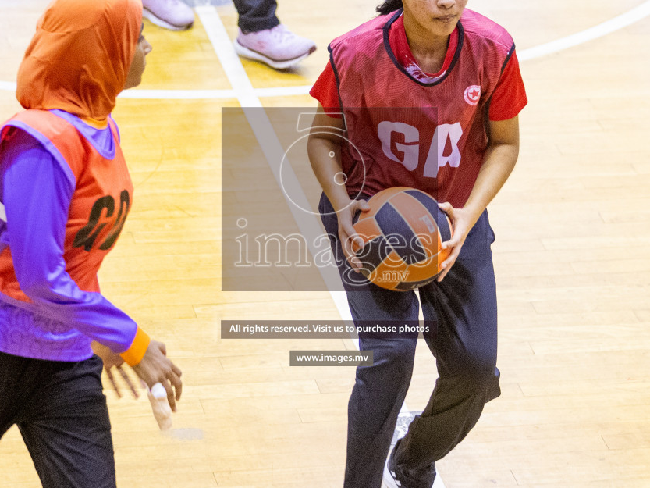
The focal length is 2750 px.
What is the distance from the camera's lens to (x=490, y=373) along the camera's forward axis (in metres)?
7.55

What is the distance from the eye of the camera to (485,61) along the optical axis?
7.40 metres

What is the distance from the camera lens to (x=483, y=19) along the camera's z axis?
7599mm

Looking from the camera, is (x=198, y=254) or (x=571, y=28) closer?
(x=198, y=254)

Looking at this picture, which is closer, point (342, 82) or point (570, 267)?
point (342, 82)

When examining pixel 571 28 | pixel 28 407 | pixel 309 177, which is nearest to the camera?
pixel 28 407

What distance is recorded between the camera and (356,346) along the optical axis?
9.82 metres

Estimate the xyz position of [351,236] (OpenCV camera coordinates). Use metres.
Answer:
(0.07, -0.02, 7.39)

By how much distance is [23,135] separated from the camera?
20.0 feet

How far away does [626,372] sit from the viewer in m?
9.62

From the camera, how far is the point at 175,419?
29.7ft

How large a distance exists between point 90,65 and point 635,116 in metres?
6.46

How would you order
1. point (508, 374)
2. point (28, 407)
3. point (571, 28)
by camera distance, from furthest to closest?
point (571, 28) → point (508, 374) → point (28, 407)

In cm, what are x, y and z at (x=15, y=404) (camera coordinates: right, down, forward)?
(-74, 38, 656)

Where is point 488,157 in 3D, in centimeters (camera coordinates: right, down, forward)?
(46, -24, 769)

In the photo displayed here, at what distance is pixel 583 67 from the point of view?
13.1 meters

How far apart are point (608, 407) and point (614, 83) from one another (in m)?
3.88

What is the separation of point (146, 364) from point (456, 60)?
154cm

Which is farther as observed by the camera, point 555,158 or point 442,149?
point 555,158

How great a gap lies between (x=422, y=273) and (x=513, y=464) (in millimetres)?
1688

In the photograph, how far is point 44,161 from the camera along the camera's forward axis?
19.7 ft

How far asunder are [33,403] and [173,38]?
22.9 feet

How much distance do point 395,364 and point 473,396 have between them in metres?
0.46
